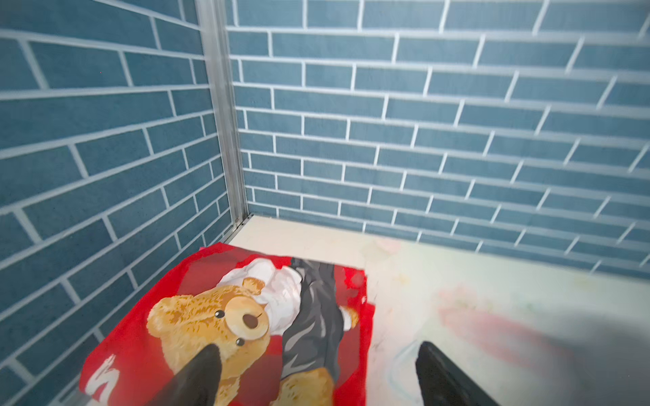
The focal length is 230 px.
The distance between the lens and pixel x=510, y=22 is thirteen inches.
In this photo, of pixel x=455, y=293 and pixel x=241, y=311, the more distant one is pixel x=455, y=293.
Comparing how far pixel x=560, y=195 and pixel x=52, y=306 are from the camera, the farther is pixel x=560, y=195.
